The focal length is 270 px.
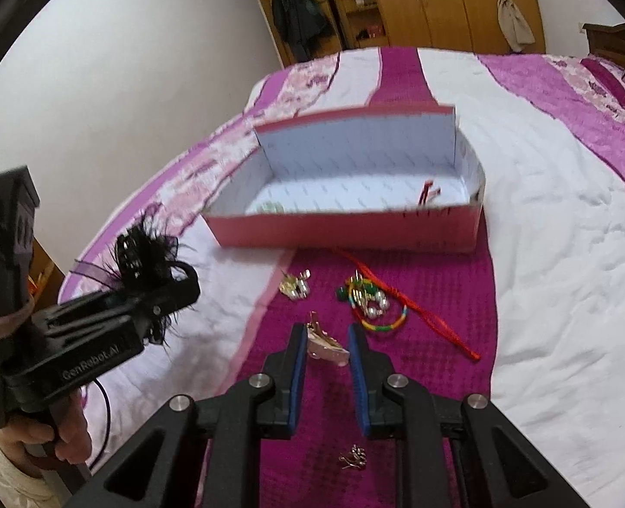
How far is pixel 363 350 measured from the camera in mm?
93

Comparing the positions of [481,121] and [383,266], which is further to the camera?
[481,121]

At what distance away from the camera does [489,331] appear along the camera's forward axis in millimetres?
140

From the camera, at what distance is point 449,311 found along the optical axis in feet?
0.534

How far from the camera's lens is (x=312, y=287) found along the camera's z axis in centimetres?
21.7

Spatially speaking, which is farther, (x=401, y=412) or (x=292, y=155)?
(x=292, y=155)

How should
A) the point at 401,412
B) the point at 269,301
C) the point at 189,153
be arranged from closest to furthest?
the point at 401,412, the point at 269,301, the point at 189,153

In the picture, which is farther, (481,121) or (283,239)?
(481,121)

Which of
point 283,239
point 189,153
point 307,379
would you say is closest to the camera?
point 307,379

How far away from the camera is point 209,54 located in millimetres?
1744

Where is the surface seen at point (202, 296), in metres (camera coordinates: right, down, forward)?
(-0.110, 0.042, 0.248)

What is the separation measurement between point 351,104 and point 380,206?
521 mm

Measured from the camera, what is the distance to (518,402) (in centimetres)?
10.1

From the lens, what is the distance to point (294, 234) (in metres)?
0.240

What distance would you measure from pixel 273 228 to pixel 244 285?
0.060 meters

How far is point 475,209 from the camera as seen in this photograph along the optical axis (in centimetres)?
16.7

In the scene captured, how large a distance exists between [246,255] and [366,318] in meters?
0.148

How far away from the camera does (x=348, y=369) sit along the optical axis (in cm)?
15.7

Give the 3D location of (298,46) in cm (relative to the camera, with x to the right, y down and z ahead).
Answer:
(-18.7, -235.0, 233.0)

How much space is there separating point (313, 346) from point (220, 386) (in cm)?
10.4

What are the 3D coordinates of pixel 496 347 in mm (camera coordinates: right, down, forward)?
(116, 58, 131)

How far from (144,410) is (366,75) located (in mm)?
1184

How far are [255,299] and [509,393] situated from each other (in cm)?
20.7
